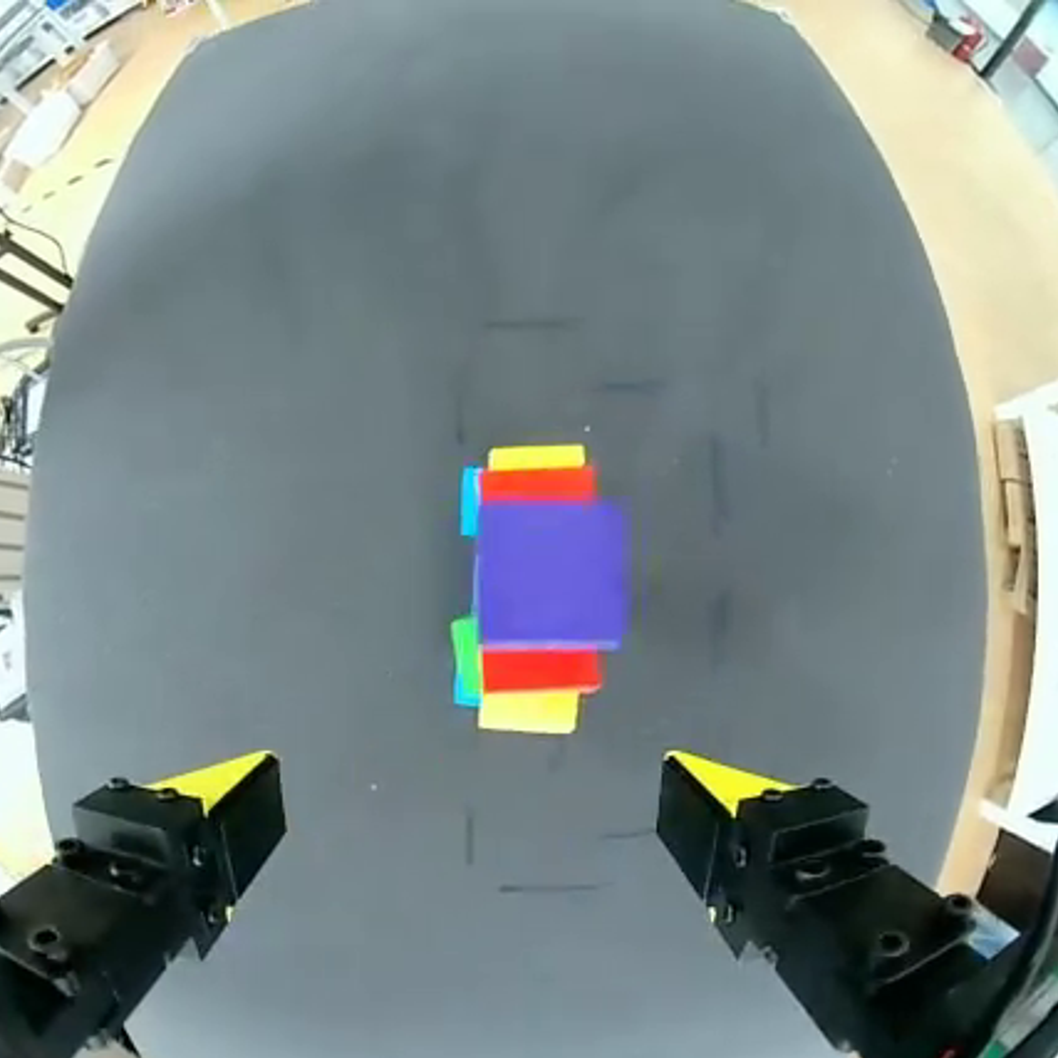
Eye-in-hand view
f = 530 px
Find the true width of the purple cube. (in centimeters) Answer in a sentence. In reality, the purple cube is 3.8 centimetres wide.
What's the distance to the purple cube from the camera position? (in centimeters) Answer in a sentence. The camera sees the purple cube at a depth of 13.3 centimetres.
